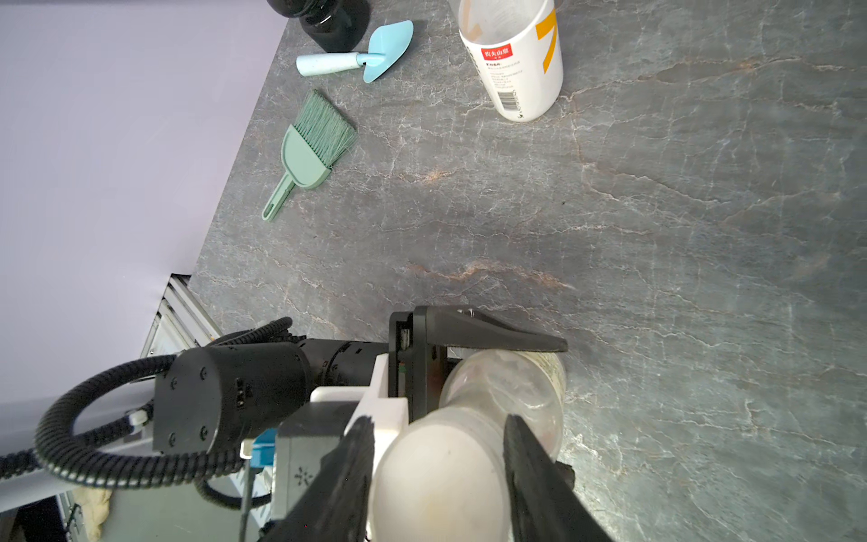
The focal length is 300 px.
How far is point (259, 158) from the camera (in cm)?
50.6
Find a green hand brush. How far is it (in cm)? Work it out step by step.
Location: (320, 134)
Endpoints: (271, 220), (336, 109)
Apparent span = sqrt((336 - 271)**2 + (220 - 109)**2) = 129 px
True span ~ 18.4 cm
Distance from the camera = focal length * true span / apparent span = 300 * 18.4 / 129 = 42.8 cm
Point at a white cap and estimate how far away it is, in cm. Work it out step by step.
Location: (438, 492)
Endpoints: (375, 475), (504, 475)
Apparent span = 504 - 375 = 129 px
True span ~ 3.4 cm
Distance from the camera = focal length * true span / apparent span = 300 * 3.4 / 129 = 7.9 cm
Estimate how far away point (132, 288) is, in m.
0.539
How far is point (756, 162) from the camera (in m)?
0.219
